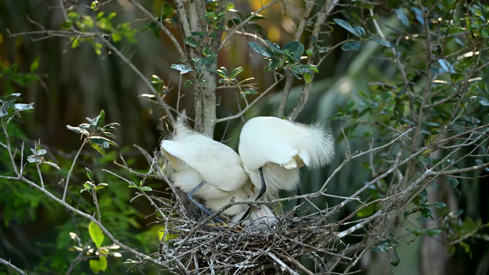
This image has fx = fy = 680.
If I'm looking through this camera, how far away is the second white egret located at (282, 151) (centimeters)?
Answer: about 172.1 centimeters
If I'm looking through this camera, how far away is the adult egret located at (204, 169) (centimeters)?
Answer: about 185.2 centimeters
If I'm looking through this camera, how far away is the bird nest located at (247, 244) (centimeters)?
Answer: about 172.4 centimeters
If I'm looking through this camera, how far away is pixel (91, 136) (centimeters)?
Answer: about 158.0 centimeters
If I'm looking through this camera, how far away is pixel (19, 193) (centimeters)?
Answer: about 228.0 centimeters
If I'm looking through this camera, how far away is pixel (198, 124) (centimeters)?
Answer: about 187.4 centimeters
